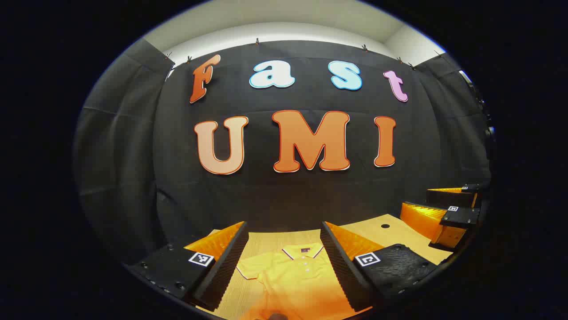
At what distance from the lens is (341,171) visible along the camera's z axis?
26.58 inches

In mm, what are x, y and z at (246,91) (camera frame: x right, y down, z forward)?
(-203, -446, 673)

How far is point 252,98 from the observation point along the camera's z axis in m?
0.67

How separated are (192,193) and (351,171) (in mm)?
875

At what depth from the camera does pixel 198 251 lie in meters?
0.07

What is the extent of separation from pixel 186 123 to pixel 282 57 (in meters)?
0.76

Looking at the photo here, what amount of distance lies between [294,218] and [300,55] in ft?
3.62

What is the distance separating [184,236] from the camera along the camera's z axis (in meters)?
0.57

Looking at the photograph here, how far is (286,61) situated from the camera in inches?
25.88

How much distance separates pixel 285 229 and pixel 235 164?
1.572 ft

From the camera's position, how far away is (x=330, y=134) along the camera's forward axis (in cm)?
65.6

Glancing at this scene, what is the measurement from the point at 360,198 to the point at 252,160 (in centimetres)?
62.1

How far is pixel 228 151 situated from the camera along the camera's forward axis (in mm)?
687

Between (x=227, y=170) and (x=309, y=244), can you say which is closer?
(x=309, y=244)

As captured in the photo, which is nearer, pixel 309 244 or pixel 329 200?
pixel 309 244

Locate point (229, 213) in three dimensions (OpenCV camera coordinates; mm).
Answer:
(-297, 317, 699)

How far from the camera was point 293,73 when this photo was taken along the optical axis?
2.168 ft

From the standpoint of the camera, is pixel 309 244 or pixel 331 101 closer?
pixel 309 244

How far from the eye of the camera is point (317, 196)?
0.69 metres

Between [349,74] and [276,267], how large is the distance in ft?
3.80

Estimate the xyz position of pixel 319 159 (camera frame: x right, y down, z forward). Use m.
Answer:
(0.177, -0.019, 0.669)
